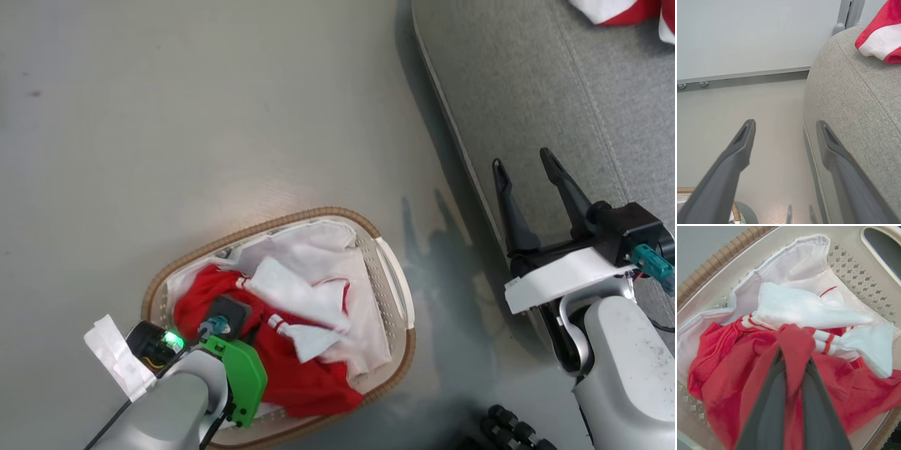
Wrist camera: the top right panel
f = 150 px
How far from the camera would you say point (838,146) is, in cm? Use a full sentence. Along the camera's viewing axis, point (838,146) is 8.3 cm out.
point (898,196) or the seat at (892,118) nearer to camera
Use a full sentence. The nearer to the camera, of point (898,196) and the seat at (892,118), is point (898,196).
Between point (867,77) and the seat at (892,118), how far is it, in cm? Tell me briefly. Straight-line distance, the seat at (892,118) to point (867,77): 6.2 cm.
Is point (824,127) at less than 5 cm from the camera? no
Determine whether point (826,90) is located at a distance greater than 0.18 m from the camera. yes
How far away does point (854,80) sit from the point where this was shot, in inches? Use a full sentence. The distance from the camera to point (854,80) is 8.0 in.
